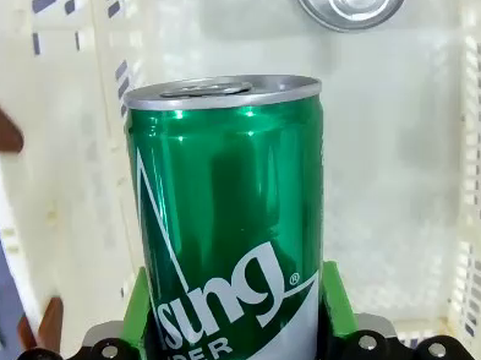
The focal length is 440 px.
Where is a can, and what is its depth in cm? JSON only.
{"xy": [225, 148], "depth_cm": 9.4}
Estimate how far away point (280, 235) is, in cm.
10.2
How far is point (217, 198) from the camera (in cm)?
9.7
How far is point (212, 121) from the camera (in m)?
0.093
